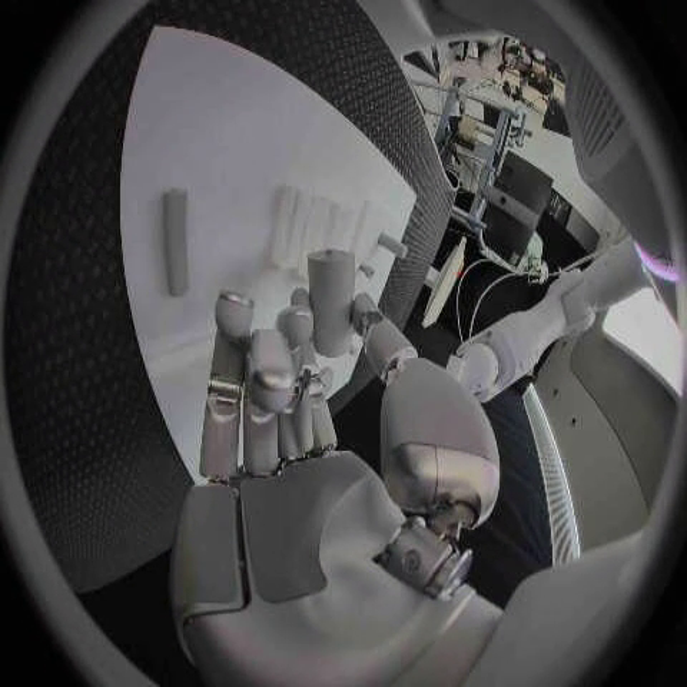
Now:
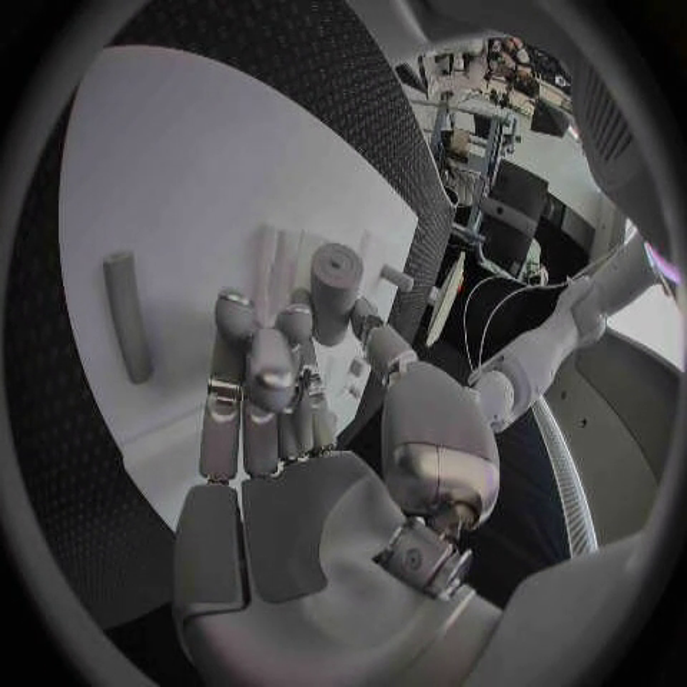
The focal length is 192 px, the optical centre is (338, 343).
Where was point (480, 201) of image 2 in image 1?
[483, 188]
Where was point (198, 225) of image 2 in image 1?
[236, 179]
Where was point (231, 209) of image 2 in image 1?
[261, 171]
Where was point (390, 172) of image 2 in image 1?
[390, 152]
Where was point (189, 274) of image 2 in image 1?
[225, 217]
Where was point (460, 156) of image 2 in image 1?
[466, 142]
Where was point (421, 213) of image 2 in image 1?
[420, 193]
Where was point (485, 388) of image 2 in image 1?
[472, 359]
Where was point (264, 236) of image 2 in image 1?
[284, 195]
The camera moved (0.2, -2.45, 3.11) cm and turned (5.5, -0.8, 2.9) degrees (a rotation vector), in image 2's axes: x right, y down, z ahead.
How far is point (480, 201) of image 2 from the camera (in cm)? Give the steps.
Same point in image 1: (483, 188)
Lens distortion: too large to triangulate
Estimated depth ~ 90.2 cm
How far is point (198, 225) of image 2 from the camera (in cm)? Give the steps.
Same point in image 1: (236, 179)
Lens distortion: too large to triangulate
Estimated depth ~ 7.6 cm
